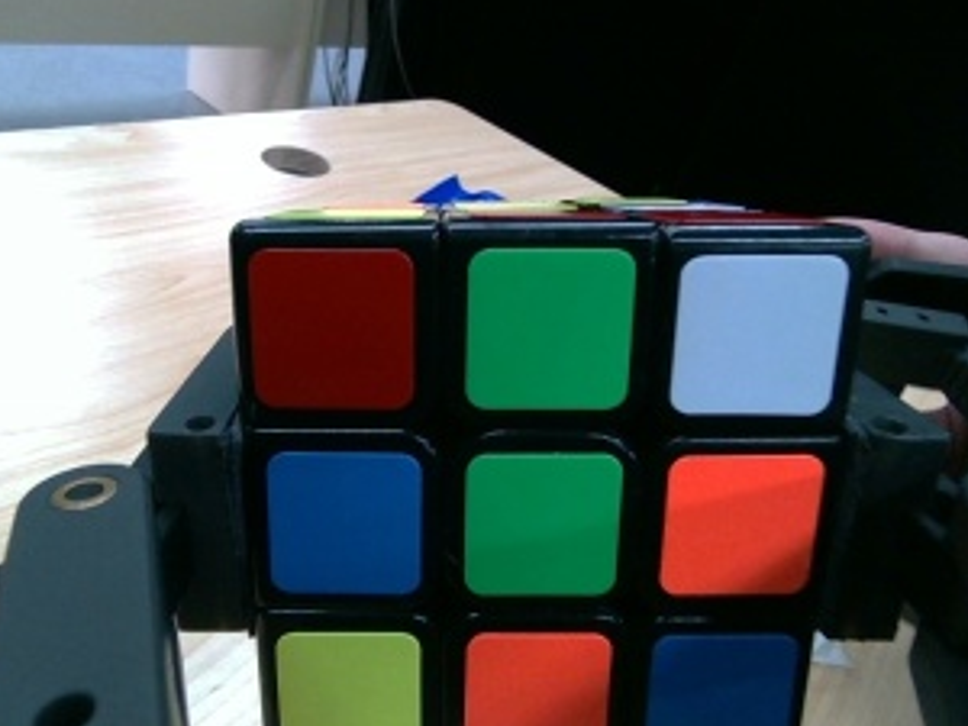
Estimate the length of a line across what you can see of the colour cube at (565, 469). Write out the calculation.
Real size ≈ 6.2 cm
Edge pixels: (243, 469), (840, 469)
Size in the image = 840 - 243 = 597 px
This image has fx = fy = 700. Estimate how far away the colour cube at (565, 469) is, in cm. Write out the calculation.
Depth = focal length * real size / size in the image = 700 * 6.2 / 597 = 7.3 cm
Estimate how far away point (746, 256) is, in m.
0.07
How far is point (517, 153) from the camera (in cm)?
63.4
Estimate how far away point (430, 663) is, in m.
0.08
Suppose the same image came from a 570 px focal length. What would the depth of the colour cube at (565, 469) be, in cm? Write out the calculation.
Depth = focal length * real size / size in the image = 570 * 6.2 / 597 = 5.9 cm
